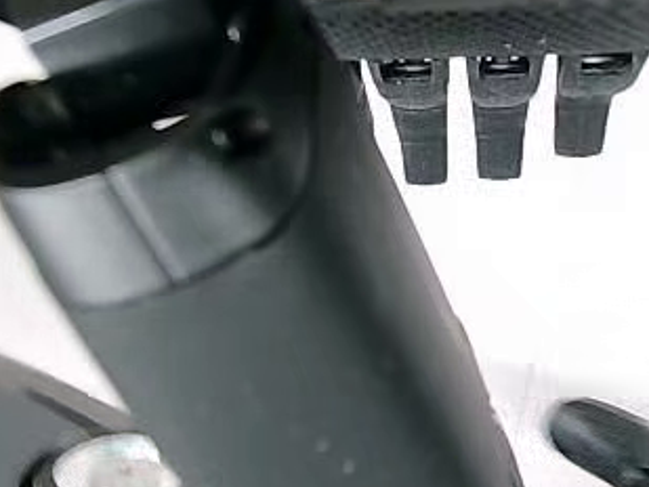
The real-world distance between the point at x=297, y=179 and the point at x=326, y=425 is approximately 2.8 cm.
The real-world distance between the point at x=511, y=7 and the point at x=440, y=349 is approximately 4.1 cm.
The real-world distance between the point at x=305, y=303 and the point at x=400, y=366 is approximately 1.5 cm.
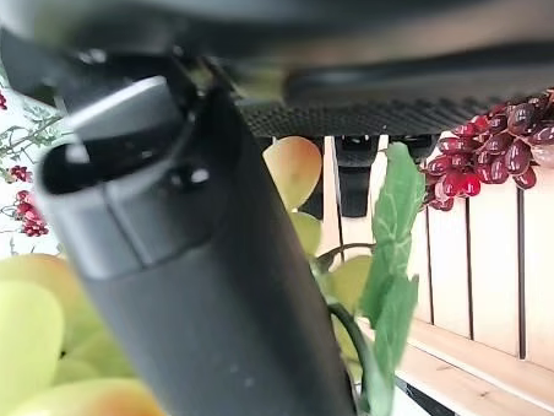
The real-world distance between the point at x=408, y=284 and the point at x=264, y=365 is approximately 5.3 cm.
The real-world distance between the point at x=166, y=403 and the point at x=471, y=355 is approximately 41.7 cm.
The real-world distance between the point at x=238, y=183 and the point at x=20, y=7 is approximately 3.3 cm.
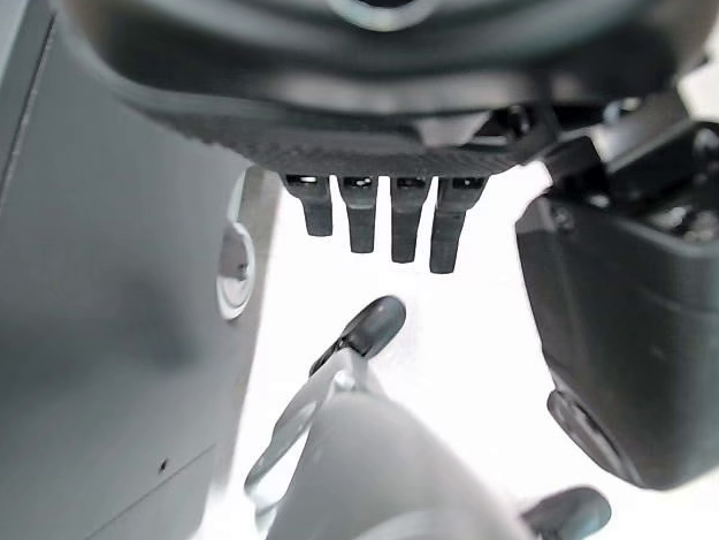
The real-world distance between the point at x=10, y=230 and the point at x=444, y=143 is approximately 17.9 cm.
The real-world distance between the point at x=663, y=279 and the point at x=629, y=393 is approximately 2.6 cm.
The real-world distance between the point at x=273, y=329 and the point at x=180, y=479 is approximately 30.4 cm.
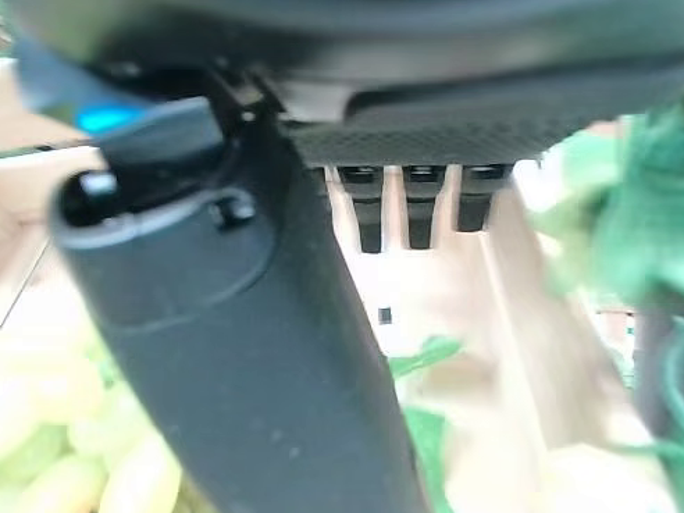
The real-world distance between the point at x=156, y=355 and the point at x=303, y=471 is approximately 3.2 cm.
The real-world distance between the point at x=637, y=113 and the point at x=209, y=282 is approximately 6.5 cm.
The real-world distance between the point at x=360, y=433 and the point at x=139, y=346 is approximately 3.8 cm.
